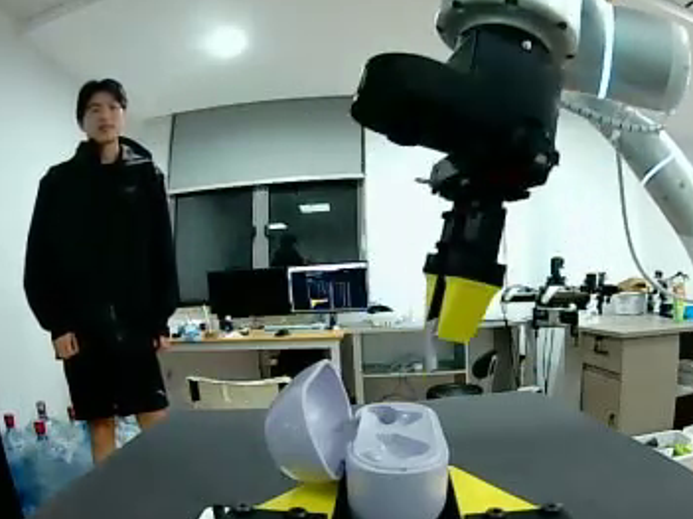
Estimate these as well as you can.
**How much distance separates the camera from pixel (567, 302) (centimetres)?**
191.9

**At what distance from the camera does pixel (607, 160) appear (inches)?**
112.7

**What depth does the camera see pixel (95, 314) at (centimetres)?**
107.4

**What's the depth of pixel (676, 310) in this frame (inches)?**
67.2

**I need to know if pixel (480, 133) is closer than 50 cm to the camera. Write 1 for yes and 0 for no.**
1

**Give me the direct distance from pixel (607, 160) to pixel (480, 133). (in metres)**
3.437

